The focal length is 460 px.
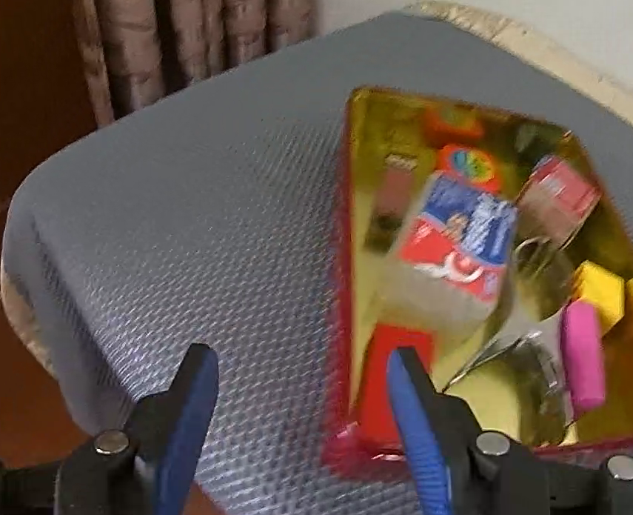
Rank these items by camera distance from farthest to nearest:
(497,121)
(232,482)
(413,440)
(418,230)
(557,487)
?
(497,121) > (418,230) > (232,482) > (413,440) > (557,487)

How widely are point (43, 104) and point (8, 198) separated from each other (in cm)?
20.8

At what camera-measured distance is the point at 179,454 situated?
0.270 feet

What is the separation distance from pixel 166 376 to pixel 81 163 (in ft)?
0.639

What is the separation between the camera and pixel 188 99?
376 millimetres

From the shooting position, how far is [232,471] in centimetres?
20.3

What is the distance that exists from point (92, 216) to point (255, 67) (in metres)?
0.224

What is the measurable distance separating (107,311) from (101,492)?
204mm

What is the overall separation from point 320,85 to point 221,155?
0.131 metres

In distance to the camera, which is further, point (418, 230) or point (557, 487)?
point (418, 230)

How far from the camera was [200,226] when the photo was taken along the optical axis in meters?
0.291

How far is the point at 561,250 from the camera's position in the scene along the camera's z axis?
0.271m

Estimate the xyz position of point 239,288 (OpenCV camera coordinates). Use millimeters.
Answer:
(-45, 18, 265)

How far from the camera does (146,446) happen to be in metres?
0.078

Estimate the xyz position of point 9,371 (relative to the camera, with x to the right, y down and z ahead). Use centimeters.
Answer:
(-64.1, 25.1, 78.2)

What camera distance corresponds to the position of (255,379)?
0.233 metres

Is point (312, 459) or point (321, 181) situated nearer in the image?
point (312, 459)

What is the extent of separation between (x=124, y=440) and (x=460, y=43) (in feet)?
1.807

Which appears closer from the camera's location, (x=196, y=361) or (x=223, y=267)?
(x=196, y=361)

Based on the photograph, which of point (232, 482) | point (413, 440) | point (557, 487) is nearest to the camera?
point (557, 487)

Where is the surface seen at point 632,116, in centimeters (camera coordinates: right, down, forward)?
(38.7, -16.4, 43.9)

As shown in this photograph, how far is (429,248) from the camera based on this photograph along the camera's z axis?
234 millimetres

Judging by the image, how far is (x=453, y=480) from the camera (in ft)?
0.238
